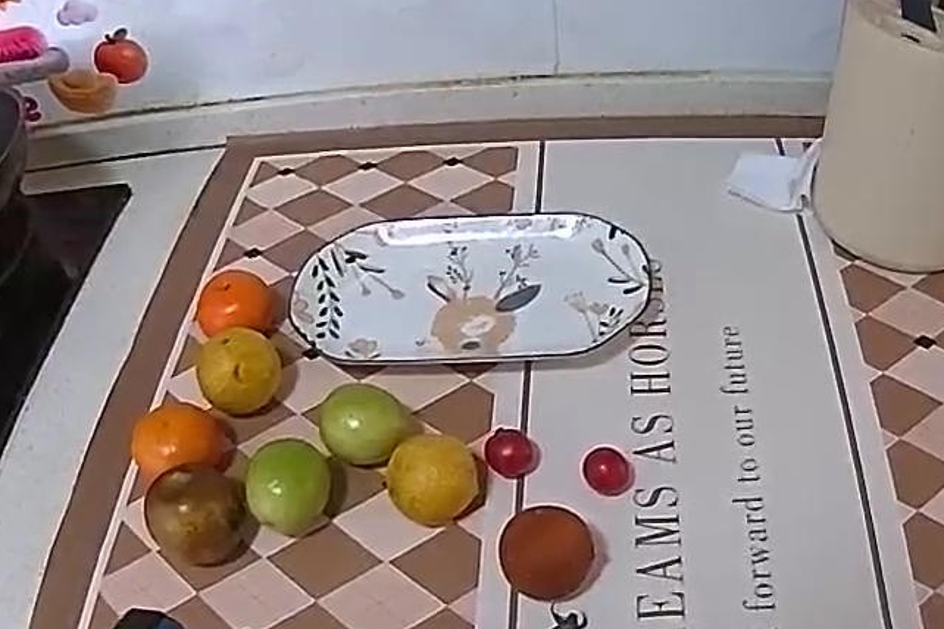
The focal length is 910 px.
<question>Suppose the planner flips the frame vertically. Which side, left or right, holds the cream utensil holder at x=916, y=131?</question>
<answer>right</answer>
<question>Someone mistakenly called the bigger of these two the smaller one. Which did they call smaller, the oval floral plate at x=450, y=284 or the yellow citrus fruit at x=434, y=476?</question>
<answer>the oval floral plate</answer>
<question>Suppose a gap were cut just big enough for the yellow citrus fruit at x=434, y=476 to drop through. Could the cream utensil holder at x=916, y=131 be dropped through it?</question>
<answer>no</answer>
